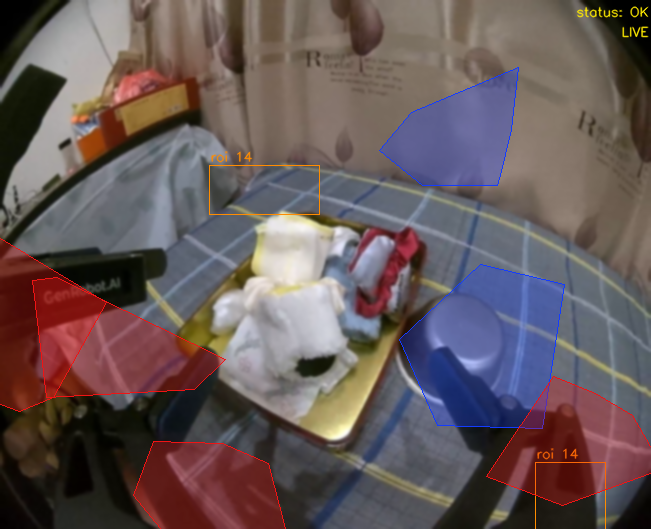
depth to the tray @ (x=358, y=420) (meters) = 0.143
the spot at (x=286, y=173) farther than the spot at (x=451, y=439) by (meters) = 0.402
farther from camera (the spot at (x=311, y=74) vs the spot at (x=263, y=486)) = spot at (x=311, y=74)
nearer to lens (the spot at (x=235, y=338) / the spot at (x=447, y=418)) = spot at (x=447, y=418)
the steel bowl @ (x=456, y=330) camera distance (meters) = 0.199
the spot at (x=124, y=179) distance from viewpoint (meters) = 0.529
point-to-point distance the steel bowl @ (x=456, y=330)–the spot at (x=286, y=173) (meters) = 0.515
